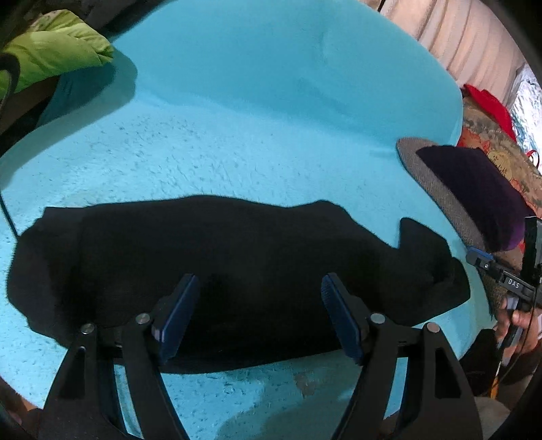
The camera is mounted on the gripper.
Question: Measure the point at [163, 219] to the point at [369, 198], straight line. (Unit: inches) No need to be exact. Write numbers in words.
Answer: thirteen inches

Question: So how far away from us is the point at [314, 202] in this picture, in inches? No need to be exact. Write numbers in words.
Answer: eleven inches

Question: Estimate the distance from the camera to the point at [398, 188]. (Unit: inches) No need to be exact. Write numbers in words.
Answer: seventeen inches

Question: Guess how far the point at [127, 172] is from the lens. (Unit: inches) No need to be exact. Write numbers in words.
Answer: nine inches

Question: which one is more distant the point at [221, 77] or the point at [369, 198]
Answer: the point at [221, 77]

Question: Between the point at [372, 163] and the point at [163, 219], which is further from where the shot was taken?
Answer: the point at [372, 163]

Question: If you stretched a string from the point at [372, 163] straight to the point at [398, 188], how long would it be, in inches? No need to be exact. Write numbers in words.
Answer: four inches

